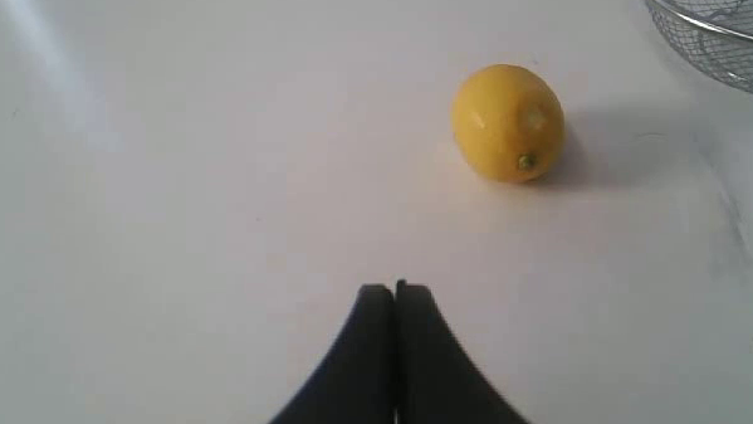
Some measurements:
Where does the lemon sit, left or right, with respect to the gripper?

right

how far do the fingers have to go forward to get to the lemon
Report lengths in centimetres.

17.0

